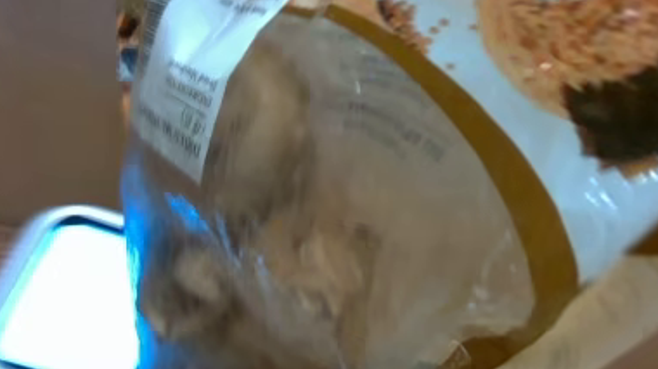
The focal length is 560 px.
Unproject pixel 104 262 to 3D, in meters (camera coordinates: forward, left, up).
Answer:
(0.305, 0.119, -0.042)

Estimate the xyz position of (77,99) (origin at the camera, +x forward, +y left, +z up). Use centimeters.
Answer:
(35.2, 15.3, 5.2)

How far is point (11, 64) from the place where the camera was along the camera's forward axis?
0.339 meters

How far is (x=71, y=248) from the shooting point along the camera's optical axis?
11.98 inches

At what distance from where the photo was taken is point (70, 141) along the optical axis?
37.1 cm

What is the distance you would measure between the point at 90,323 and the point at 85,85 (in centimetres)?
14.4

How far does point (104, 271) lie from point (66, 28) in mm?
138

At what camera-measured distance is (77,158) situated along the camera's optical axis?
37.9 cm

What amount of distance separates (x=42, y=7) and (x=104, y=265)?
14.5cm

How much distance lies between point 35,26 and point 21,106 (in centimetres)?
5.7

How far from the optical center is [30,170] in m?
0.384

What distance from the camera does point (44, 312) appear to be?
11.26 inches

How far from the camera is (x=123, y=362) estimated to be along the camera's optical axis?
28.2 centimetres

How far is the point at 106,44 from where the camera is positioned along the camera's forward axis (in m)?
0.329

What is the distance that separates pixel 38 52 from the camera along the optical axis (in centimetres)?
33.3

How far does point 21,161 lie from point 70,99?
64 mm

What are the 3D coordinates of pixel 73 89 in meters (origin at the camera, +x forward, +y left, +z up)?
(0.348, 0.154, 0.057)
